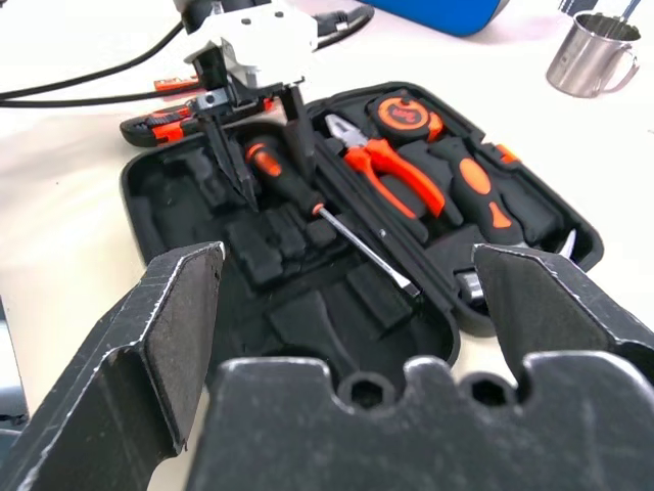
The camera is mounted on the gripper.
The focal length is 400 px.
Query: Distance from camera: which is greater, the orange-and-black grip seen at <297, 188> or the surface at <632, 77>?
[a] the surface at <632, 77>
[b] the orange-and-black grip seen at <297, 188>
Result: a
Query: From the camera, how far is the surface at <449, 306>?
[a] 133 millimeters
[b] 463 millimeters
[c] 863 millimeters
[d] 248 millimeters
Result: d
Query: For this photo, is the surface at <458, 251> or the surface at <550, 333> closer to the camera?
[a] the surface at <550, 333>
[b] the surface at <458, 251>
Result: a
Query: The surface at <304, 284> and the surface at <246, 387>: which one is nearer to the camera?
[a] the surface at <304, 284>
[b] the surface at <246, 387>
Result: b
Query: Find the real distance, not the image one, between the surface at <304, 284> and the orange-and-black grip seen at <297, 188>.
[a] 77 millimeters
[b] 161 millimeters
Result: a
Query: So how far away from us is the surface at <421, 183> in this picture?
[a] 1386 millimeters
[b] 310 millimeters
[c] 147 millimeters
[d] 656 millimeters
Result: b
